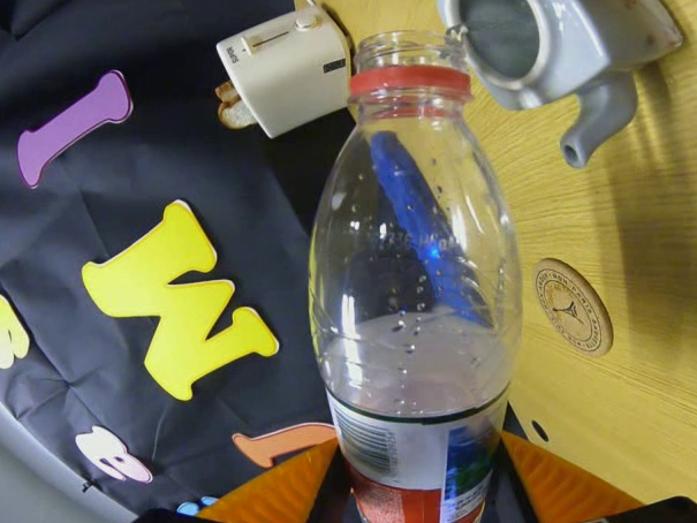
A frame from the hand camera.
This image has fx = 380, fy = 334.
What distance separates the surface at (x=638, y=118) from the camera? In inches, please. 4.6 inches.
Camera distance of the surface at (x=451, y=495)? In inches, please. 3.8 inches.
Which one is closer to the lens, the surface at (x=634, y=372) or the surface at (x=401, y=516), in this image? The surface at (x=401, y=516).
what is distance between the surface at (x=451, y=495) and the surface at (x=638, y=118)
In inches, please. 7.7 inches.
